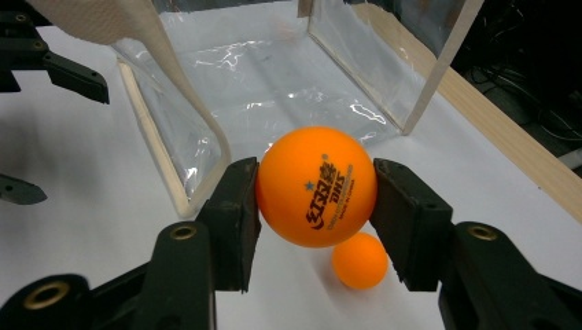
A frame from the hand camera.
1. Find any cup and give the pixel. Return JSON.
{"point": null}
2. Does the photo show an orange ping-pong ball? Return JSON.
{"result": true}
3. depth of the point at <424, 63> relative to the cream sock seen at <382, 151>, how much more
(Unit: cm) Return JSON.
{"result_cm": null}
